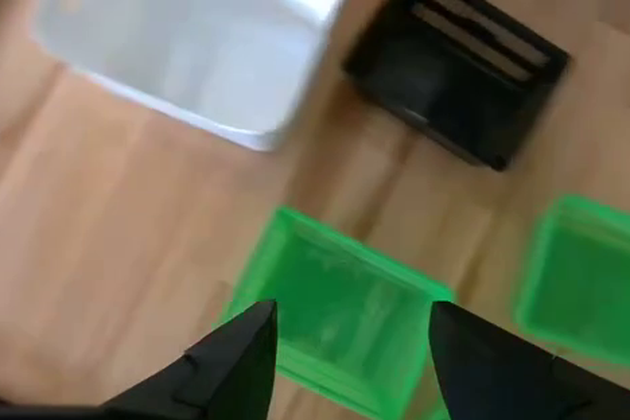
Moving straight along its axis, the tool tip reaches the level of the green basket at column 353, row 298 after 25.0 cm.
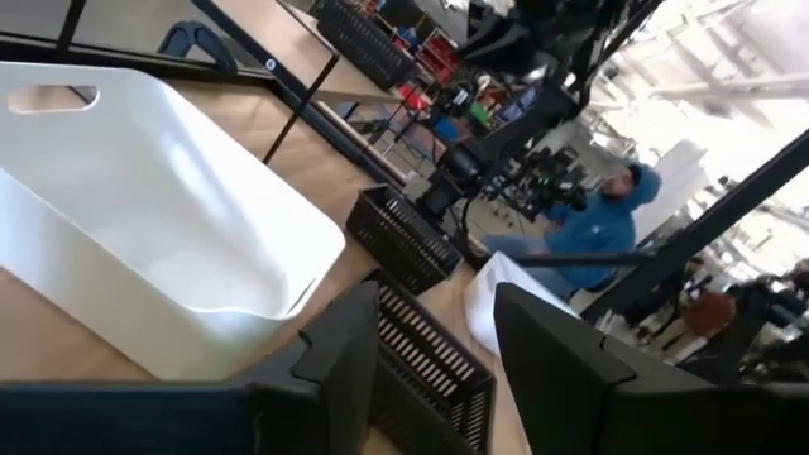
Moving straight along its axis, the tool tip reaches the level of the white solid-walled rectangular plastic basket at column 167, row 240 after 18.4 cm.
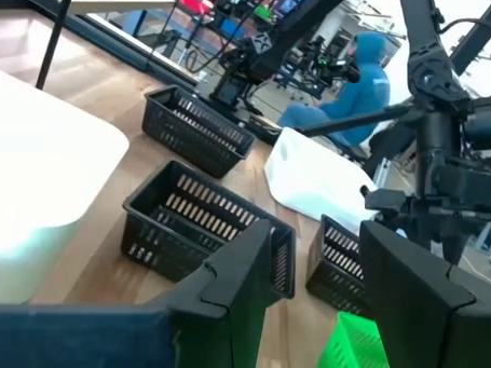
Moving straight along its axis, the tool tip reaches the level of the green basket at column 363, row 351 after 15.5 cm.
